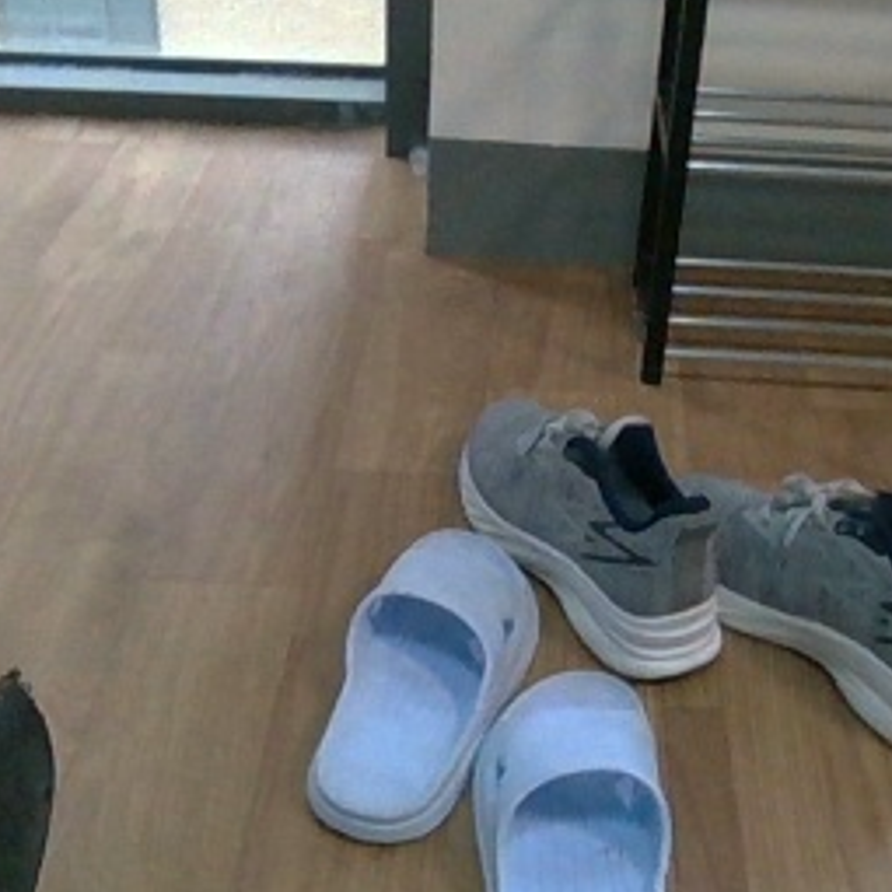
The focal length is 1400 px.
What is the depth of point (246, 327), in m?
1.256
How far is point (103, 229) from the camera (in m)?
1.448
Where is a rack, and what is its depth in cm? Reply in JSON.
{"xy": [711, 309], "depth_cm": 129.7}
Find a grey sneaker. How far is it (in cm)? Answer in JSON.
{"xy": [571, 491], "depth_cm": 89.5}
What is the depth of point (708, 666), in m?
0.860
